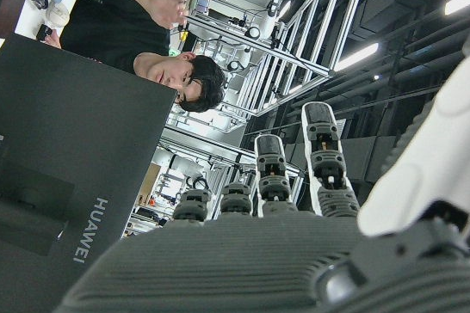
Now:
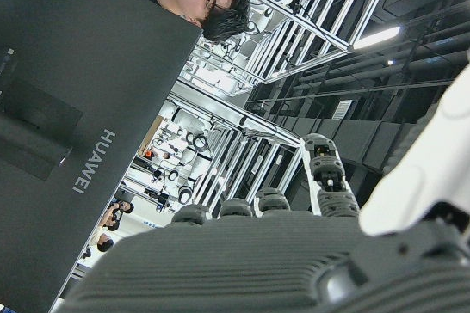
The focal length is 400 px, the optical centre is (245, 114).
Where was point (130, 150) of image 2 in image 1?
[124, 212]
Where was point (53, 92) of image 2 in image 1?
[45, 170]
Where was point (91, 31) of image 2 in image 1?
[74, 107]
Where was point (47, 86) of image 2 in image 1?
[39, 165]
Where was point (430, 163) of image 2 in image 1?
on the gripper
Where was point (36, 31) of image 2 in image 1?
[23, 115]
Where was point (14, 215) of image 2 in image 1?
[20, 294]
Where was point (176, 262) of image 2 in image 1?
on the gripper
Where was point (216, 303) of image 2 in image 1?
on the gripper
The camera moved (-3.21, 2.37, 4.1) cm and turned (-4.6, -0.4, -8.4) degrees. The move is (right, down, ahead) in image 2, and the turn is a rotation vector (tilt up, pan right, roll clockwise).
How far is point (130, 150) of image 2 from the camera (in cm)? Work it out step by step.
Match in image 1: (124, 212)
Lens distortion: small
Without the rotation = (124, 212) rotated by (4.6, 0.4, 8.4) degrees = (118, 160)
Disparity in x = 118 − 130 = -12 px
Pixels from centre = 118 − 245 = -127 px
Depth = (focal length × move right − pixels from centre × move ahead) / disparity = (400 × (-3.21) − (-127) × 4.1) / (-12) = (-1284 − (-520.7)) / (-12) = -763.3 / (-12) = 63.6 cm
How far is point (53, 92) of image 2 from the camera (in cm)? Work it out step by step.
Match in image 1: (45, 170)
Lens distortion: small
Without the rotation = (45, 170) rotated by (4.6, 0.4, 8.4) degrees = (46, 108)
Disparity in y = 108 − 92 = 16 px
Pixels from centre = 108 − 114 = -6 px
Depth = (focal length × move down − pixels from centre × move ahead) / disparity = (400 × 2.37 − (-6) × 4.1) / 16 = (948 − (-24.6)) / 16 = 972.6 / 16 = 60.8 cm
